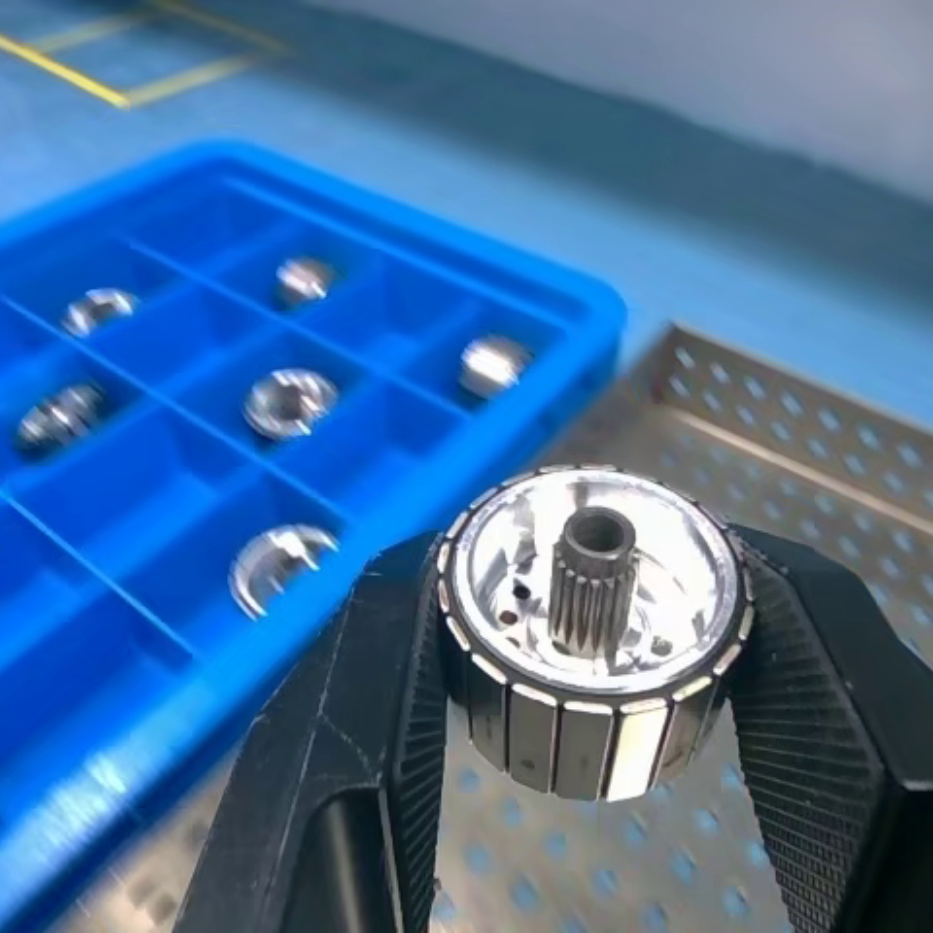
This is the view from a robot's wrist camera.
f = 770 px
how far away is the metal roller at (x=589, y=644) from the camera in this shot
7.9 cm
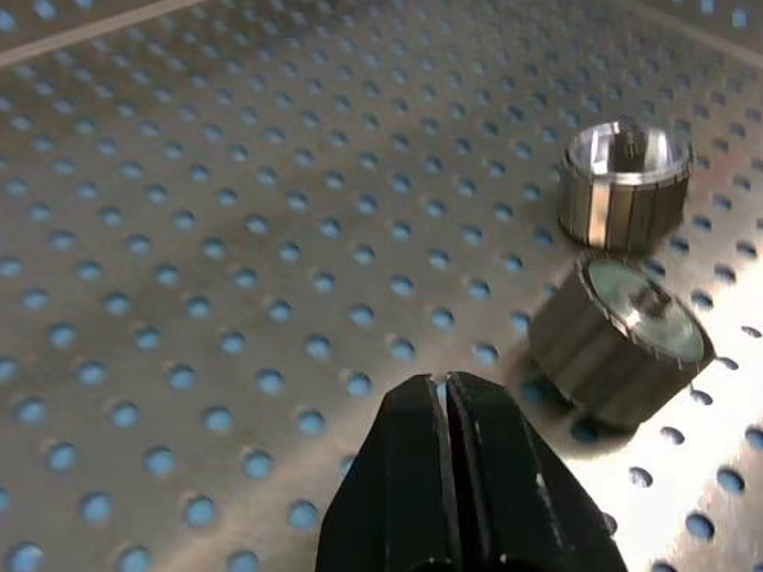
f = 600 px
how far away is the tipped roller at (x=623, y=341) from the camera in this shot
13.0 cm
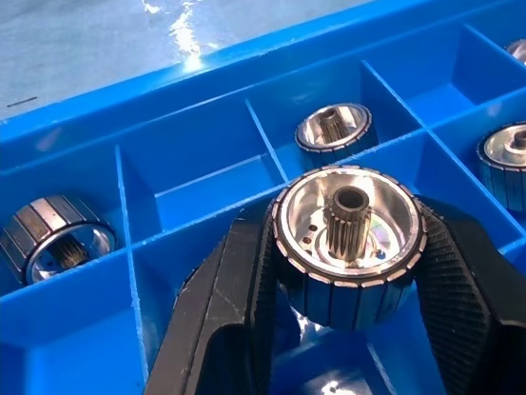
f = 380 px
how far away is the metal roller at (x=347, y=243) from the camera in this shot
7.8 cm
